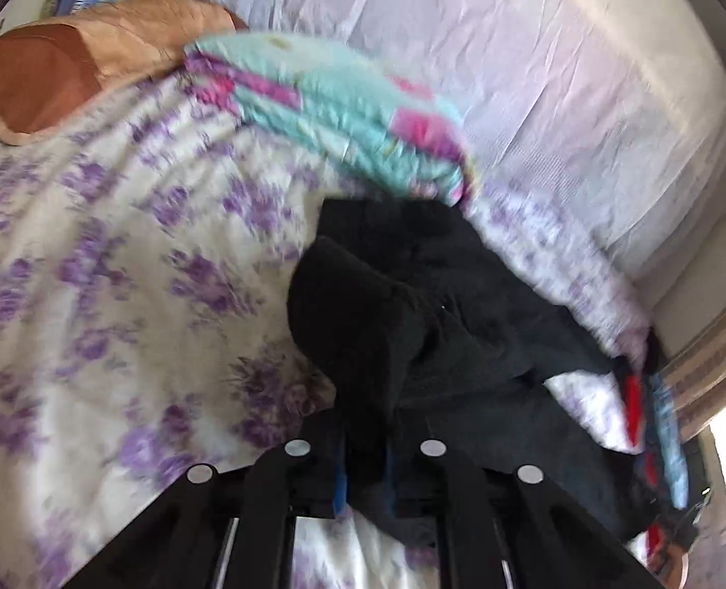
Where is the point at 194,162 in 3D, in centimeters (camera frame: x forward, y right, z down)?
(23.3, -14.9, -12.0)

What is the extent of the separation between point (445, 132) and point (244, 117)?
25.5 centimetres

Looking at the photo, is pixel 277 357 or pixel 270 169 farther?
pixel 270 169

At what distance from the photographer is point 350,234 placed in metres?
0.26

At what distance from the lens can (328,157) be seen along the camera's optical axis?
0.36 m

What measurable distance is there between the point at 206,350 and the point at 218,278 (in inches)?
2.01

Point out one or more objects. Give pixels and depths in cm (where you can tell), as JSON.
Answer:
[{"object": "pale lilac cover", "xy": [571, 102], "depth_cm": 55.8}, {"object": "black pants", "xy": [417, 307]}, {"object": "brown pillow", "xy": [60, 67]}]

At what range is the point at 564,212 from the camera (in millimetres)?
721

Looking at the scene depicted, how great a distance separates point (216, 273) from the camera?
0.18 meters

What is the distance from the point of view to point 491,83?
1.904ft

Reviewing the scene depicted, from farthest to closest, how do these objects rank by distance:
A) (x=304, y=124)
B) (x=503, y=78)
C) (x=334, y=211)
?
(x=503, y=78)
(x=304, y=124)
(x=334, y=211)

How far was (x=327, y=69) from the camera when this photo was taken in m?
0.33

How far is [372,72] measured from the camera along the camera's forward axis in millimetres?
419

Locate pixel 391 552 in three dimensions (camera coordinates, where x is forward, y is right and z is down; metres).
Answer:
(0.126, 0.015, 0.139)

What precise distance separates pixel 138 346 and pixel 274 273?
0.11 m

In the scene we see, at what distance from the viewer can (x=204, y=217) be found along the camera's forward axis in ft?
0.67

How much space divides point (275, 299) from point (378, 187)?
0.780ft

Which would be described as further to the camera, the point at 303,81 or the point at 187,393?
the point at 303,81
